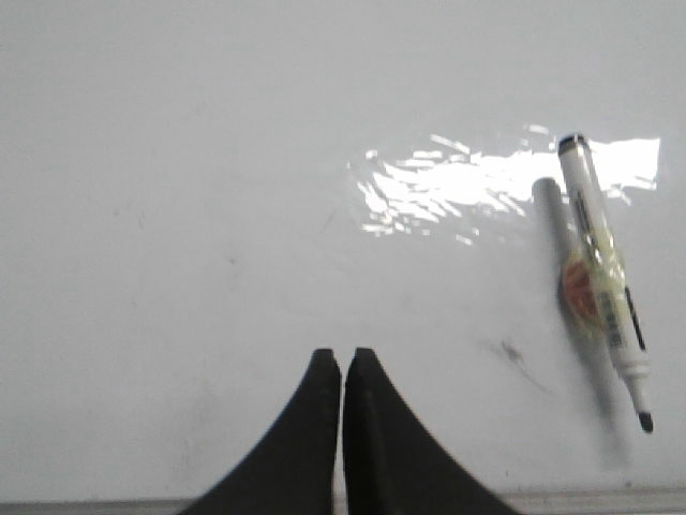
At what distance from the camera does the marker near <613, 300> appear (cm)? 23.6 cm or so.
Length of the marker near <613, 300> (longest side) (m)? It's about 0.141 m long.
